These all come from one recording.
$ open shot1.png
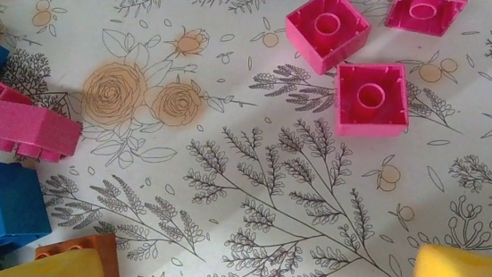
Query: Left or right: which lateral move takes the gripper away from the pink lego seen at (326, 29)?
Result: left
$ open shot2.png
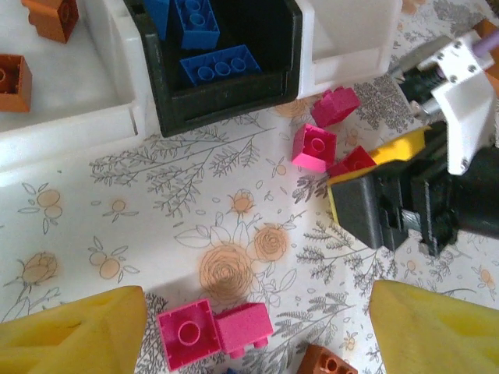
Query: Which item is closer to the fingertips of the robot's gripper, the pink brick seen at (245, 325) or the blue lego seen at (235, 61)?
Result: the pink brick
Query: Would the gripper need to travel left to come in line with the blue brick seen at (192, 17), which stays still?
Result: yes
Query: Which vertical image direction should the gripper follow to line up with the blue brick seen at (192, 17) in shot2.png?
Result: up
